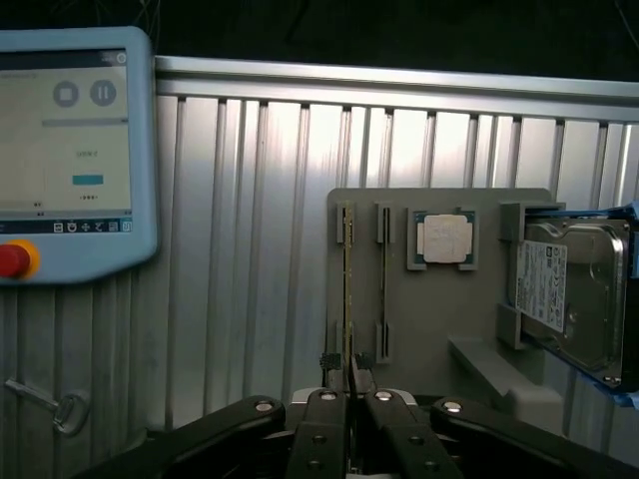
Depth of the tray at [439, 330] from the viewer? Close to 37.4 cm.
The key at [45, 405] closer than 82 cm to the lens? Yes
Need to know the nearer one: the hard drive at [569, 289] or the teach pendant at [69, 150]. Closer: the hard drive
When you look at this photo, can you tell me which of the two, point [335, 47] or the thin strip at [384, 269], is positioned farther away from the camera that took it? That's point [335, 47].
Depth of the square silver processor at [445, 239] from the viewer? Roughly 35.7 cm from the viewpoint.
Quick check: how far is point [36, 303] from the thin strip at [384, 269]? I'd say 35.4 cm.
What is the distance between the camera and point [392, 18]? It's roughly 114.4 cm from the lens.
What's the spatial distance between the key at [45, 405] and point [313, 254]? About 31.8 cm apart.
